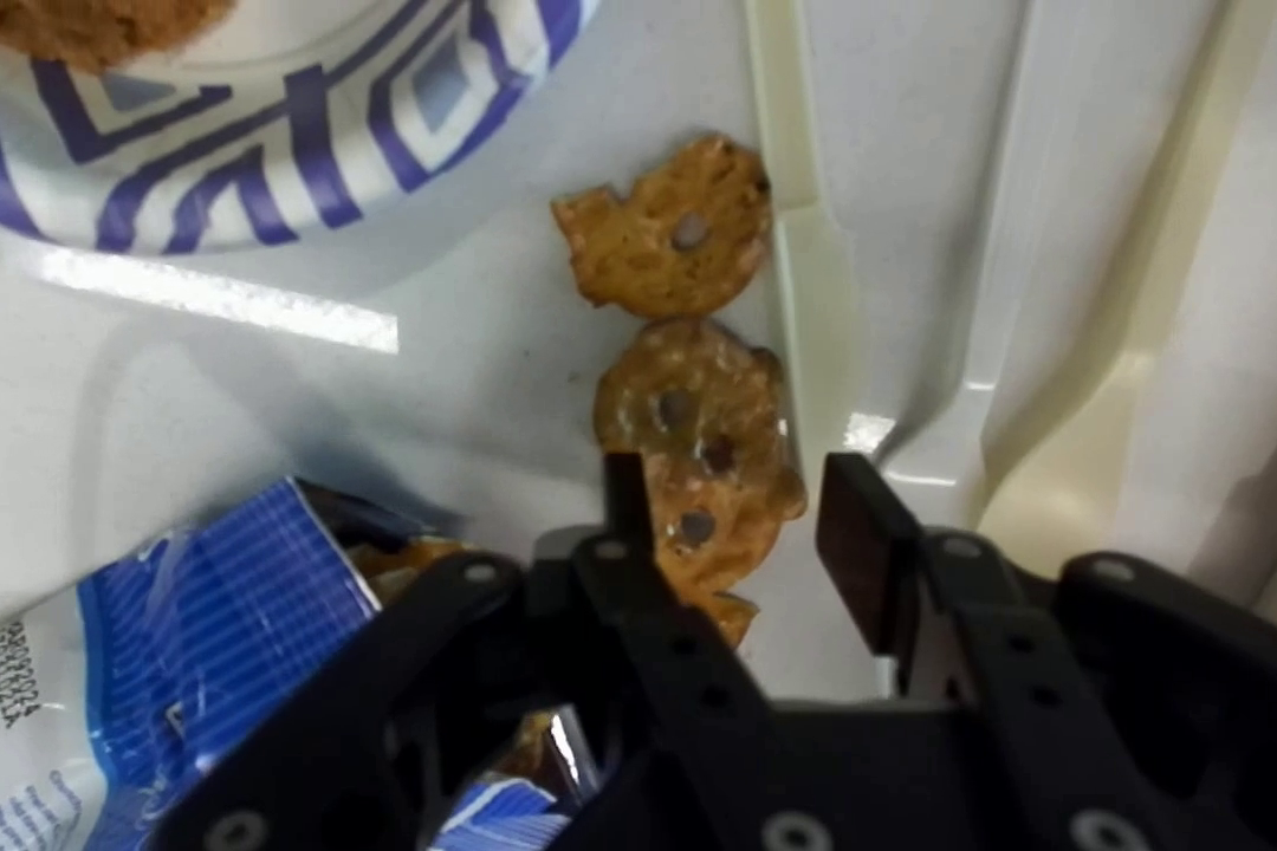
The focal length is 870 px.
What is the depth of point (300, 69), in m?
0.152
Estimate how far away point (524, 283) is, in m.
0.174
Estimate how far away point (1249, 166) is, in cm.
17.9
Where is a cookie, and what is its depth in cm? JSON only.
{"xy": [669, 246], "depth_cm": 17.0}
